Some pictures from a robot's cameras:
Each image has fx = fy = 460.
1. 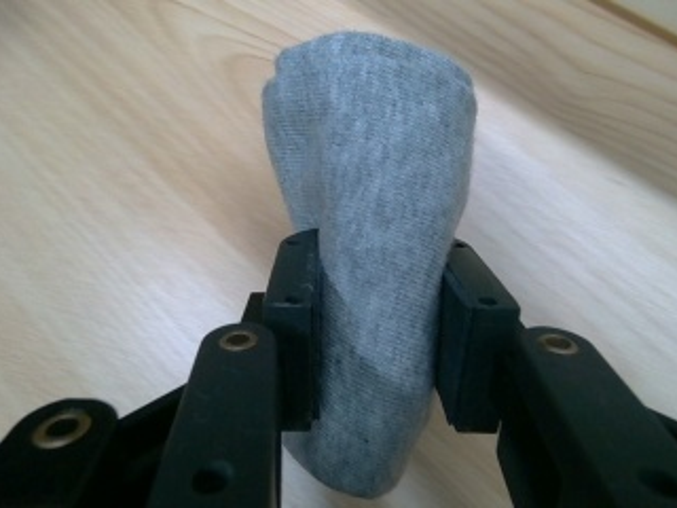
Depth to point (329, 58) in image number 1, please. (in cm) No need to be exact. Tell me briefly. Approximately 8 centimetres.
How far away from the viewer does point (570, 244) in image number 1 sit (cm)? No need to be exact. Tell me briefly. About 13 centimetres.
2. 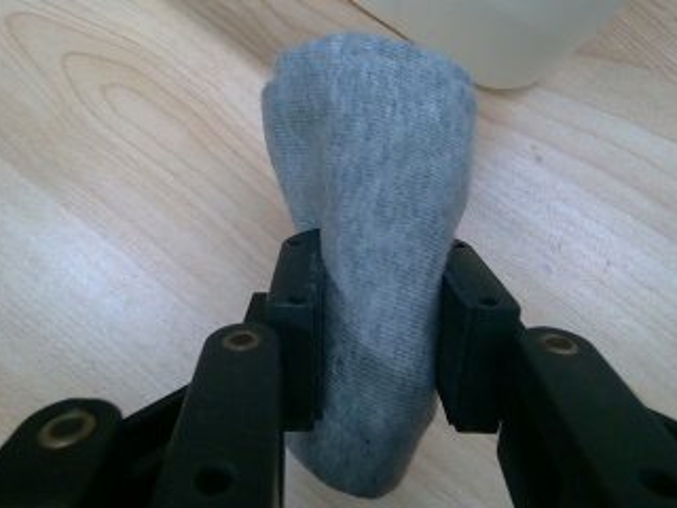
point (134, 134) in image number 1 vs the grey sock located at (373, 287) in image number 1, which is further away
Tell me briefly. Point (134, 134) in image number 1 is the more distant one.
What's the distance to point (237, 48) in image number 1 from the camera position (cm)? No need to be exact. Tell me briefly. It's about 16 centimetres away.
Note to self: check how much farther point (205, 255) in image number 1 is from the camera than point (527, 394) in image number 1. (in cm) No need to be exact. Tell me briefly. Point (205, 255) in image number 1 sits 8 centimetres further back.
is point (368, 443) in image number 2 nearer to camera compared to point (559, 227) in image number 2 yes
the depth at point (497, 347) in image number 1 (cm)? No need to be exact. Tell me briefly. I'd estimate 8 centimetres.
